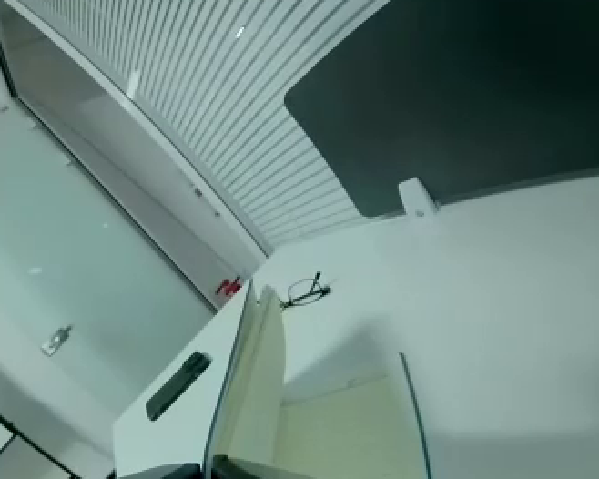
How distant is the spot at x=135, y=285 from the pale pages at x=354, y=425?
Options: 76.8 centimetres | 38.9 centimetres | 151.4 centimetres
151.4 centimetres
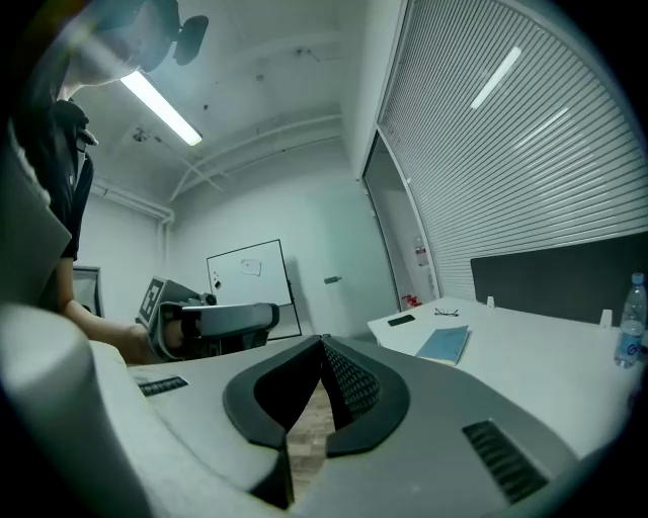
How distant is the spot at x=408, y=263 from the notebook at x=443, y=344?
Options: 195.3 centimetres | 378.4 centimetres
195.3 centimetres
